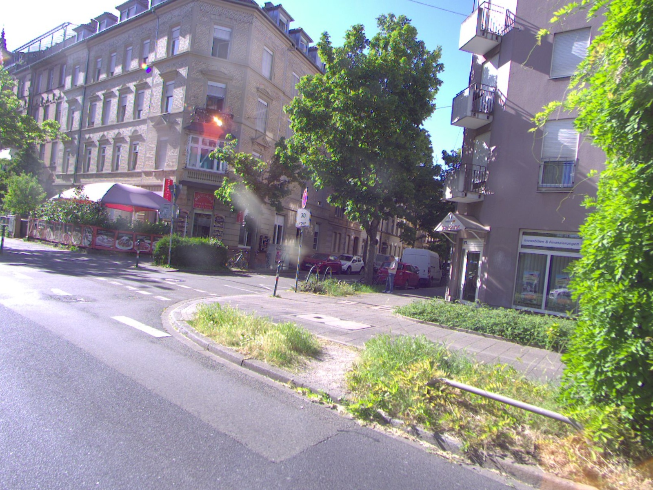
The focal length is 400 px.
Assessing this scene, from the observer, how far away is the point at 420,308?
9.61 m

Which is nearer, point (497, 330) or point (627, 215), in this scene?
point (627, 215)

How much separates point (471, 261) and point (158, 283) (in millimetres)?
12471

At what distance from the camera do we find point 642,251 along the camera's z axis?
3418 mm

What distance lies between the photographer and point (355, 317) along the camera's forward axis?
9.12 meters

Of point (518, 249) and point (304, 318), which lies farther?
point (518, 249)

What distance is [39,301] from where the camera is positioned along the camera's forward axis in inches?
292

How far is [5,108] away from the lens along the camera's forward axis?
70.0 feet

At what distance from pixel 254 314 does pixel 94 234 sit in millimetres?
14617

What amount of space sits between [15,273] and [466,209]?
47.6ft

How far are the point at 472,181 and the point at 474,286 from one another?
451 cm

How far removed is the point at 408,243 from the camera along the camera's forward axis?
167ft

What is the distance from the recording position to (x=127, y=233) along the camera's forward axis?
20458 mm

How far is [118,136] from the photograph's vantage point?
101 feet

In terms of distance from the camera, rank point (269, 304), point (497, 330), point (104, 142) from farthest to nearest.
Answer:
point (104, 142) → point (269, 304) → point (497, 330)

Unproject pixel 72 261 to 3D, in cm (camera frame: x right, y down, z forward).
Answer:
(-953, 63, 1551)

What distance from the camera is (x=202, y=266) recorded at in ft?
59.8

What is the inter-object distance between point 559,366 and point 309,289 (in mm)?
8630

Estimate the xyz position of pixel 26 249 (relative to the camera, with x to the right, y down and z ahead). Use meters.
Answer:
(-13.46, 0.22, 18.62)

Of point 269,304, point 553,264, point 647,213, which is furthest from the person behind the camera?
point 553,264

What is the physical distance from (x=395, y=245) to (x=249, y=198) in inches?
1535

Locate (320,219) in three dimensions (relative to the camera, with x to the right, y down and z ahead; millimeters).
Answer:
(-514, -2265, 36963)
